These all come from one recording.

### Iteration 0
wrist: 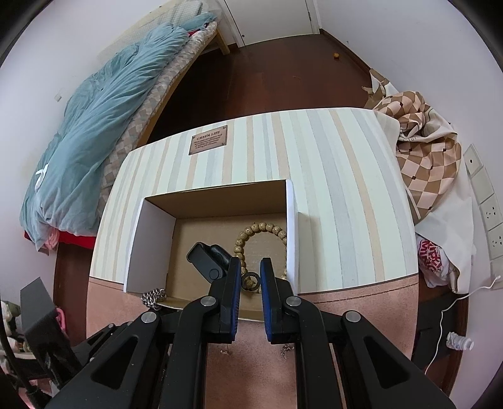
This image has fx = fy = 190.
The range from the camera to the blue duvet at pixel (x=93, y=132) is 37 centimetres.

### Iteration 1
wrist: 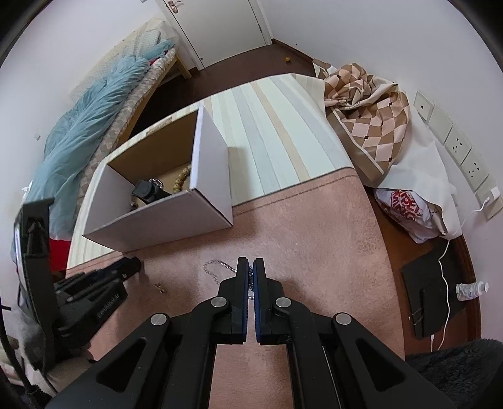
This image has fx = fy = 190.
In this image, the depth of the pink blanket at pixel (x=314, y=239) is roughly 16 centimetres.
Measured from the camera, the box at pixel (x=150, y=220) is 16 centimetres away.
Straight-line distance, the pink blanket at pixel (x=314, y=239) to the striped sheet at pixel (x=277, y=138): 13 centimetres.
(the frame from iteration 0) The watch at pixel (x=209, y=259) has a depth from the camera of 18 centimetres.

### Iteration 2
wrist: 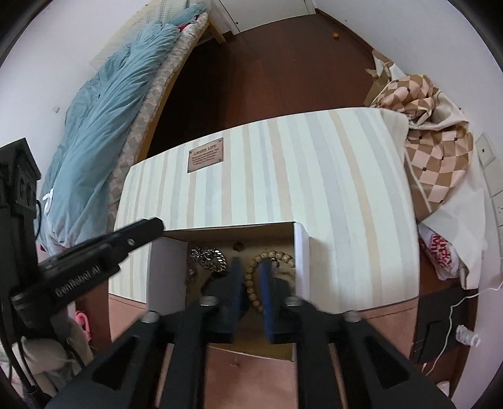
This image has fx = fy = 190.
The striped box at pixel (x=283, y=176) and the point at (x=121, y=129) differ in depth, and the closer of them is the striped box at pixel (x=283, y=176).
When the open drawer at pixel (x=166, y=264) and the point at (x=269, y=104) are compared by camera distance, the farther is the point at (x=269, y=104).
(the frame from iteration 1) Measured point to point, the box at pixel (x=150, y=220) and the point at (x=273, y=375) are 17 centimetres apart.
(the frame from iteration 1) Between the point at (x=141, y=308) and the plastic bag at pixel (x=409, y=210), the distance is 58 centimetres.

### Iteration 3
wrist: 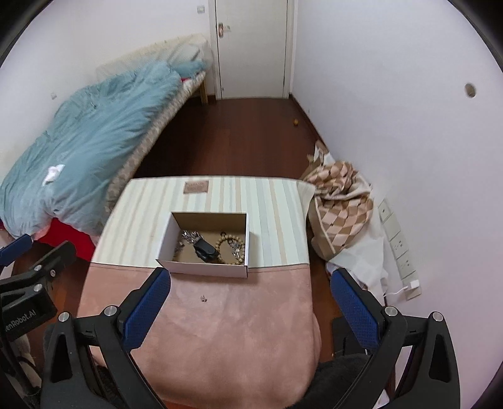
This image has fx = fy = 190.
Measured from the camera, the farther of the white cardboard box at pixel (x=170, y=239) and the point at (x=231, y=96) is the point at (x=231, y=96).
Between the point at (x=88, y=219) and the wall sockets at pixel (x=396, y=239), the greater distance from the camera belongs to the wall sockets at pixel (x=396, y=239).
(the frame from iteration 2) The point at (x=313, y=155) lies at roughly 24 centimetres from the camera.
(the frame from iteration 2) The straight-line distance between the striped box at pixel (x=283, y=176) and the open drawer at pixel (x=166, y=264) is 19 centimetres.
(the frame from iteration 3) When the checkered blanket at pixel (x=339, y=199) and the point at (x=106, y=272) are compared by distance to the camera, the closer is the point at (x=106, y=272).
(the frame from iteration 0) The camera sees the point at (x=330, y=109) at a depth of 27 centimetres.
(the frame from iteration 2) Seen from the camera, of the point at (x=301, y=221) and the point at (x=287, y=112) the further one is the point at (x=287, y=112).
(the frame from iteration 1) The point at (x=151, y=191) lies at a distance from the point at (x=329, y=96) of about 64 centimetres.
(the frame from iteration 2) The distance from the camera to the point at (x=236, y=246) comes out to 25 centimetres.
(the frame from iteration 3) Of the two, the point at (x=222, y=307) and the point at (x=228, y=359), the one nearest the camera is the point at (x=228, y=359).
